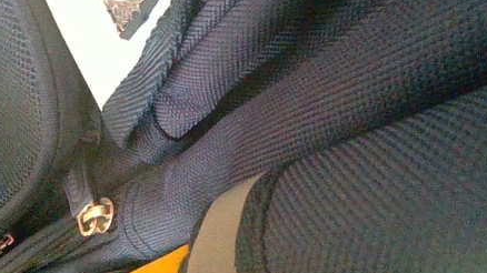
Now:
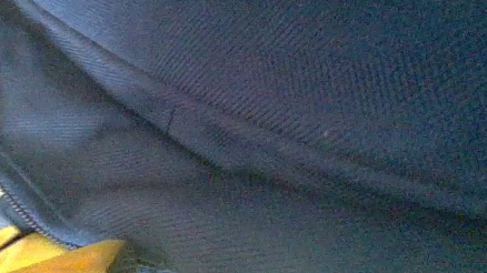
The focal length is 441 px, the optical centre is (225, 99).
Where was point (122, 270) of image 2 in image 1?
on the gripper
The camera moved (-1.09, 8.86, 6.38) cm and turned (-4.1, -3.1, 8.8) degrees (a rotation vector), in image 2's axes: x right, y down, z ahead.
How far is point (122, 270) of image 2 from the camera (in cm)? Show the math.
Same point in image 1: it moves with the camera, so can't triangulate
Estimated depth: about 8.3 cm
